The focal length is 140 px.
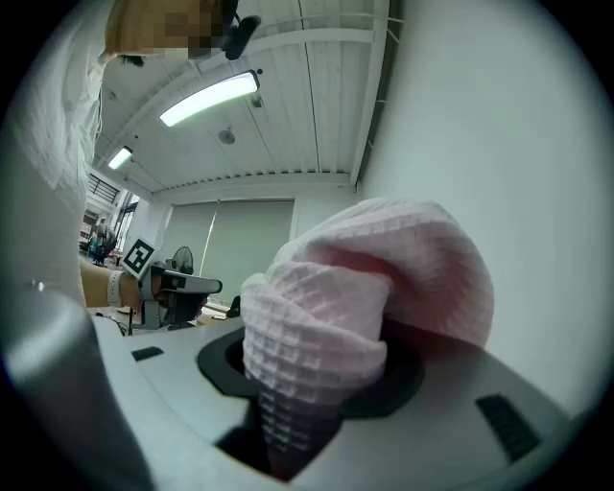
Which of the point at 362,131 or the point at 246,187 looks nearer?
the point at 362,131

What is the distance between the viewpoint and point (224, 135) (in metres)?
1.218

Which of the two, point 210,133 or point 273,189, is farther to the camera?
point 273,189

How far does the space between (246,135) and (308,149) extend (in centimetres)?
89.1

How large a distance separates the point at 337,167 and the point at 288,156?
0.779m

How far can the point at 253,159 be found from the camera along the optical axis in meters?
2.079

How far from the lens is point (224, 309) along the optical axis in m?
2.114

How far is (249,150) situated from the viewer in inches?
74.24

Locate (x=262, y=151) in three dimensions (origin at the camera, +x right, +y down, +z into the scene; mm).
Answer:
(-702, -1348, 1928)

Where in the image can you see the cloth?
[336, 317]

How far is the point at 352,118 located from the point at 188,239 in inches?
137.76

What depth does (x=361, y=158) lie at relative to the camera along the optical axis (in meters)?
1.620

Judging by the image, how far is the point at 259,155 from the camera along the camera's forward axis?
6.575ft

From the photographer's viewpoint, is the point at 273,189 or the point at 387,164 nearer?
the point at 387,164

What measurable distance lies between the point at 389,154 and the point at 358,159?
2.381 ft

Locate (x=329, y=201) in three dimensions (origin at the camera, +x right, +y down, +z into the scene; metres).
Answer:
(0.328, -0.626, 2.239)

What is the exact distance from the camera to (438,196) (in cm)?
47.6

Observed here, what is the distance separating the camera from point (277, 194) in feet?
8.057
